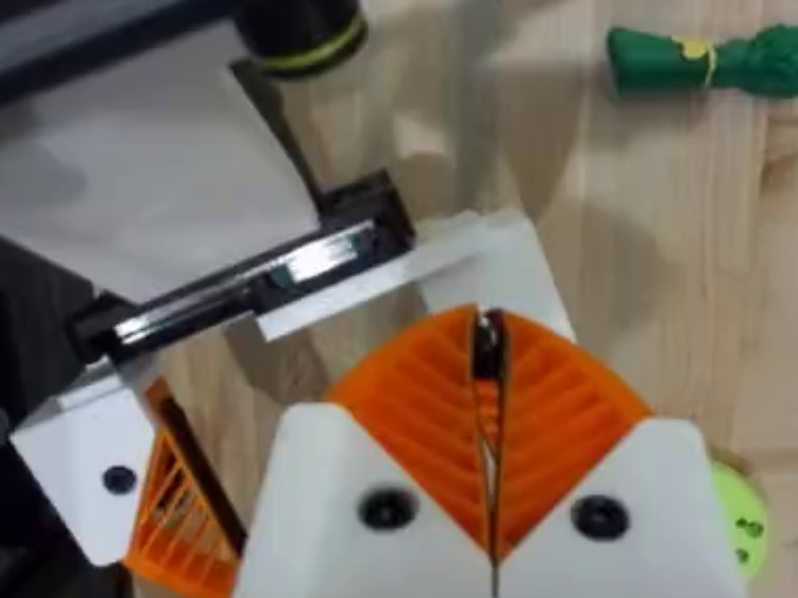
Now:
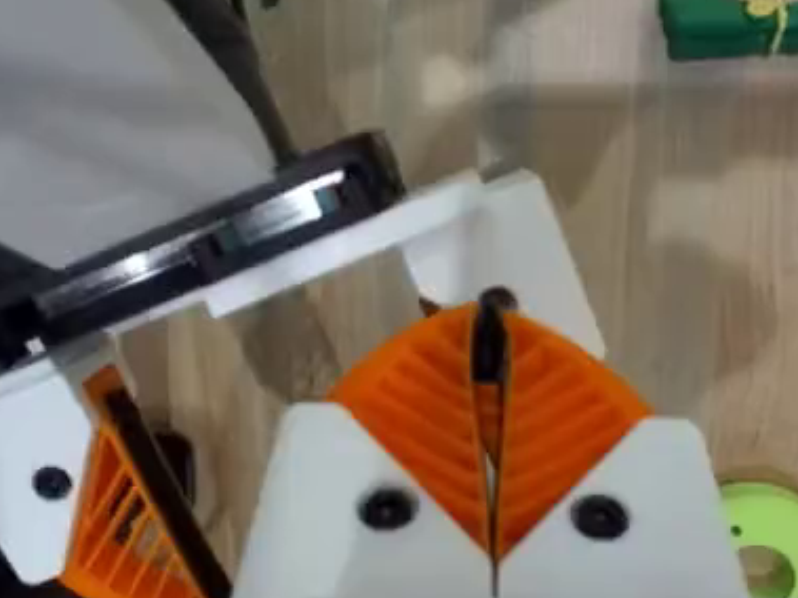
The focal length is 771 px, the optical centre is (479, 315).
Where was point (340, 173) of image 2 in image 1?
[370, 221]
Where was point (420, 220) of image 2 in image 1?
[436, 258]
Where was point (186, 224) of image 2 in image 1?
[247, 265]
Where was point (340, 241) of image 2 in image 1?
[370, 277]
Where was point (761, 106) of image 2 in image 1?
[694, 133]
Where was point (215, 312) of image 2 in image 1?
[268, 336]
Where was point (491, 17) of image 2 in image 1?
[462, 53]
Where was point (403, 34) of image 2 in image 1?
[381, 66]
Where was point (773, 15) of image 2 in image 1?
[705, 57]
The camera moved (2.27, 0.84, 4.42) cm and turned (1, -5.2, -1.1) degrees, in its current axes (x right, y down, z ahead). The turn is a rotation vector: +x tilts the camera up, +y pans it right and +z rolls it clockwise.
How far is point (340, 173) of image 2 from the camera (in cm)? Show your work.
Same point in image 1: (370, 221)
Lens distortion: small
Corrected for the turn = (370, 221) rotated by (-1, 5.2, 1.1) degrees = (442, 234)
Shift in x = 442 - 340 = 102 px
Pixels from centre = 442 - 479 = -37 px
Depth = (focal length * move right - pixels from centre * move ahead) / shift = (771 * 2.27 - (-37) * 4.42) / 102 = (1750.17 - (-163.54)) / 102 = 1913.71 / 102 = 18.8 cm
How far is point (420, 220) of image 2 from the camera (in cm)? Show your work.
Same point in image 1: (436, 258)
Lens distortion: small
Corrected for the turn = (436, 258) rotated by (-1, 5.2, 1.1) degrees = (507, 271)
Shift in x = 507 - 420 = 87 px
Pixels from centre = 507 - 479 = 28 px
Depth = (focal length * move right - pixels from centre * move ahead) / shift = (771 * 2.27 - 28 * 4.42) / 87 = (1750.17 - 123.76) / 87 = 1626.41 / 87 = 18.7 cm
